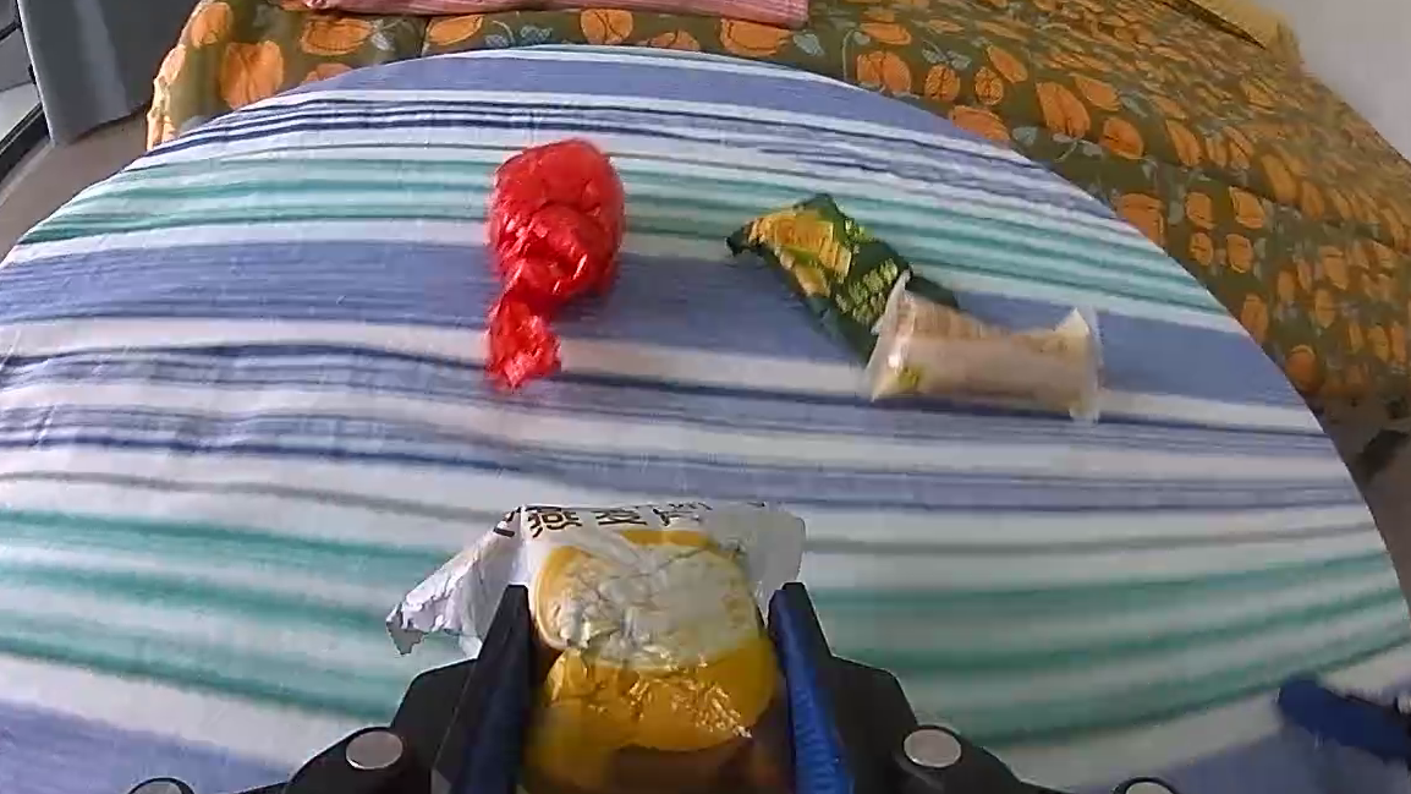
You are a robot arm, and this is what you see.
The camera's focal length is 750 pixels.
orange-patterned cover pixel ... (1149, 102)
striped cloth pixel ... (171, 469)
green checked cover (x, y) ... no green checked cover in view
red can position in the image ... not in the image
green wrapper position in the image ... (825, 261)
